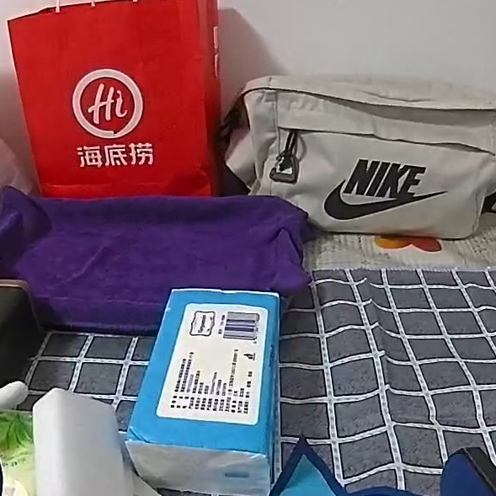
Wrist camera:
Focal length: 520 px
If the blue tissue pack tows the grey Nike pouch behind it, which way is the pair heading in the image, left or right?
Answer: left
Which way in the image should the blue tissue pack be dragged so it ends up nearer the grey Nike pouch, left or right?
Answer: right
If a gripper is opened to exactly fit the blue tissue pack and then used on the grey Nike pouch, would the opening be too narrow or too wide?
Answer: too narrow
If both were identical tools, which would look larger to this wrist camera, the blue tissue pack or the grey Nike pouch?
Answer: the blue tissue pack
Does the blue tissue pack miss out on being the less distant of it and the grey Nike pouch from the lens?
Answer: no
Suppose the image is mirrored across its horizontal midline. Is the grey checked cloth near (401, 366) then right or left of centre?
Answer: right
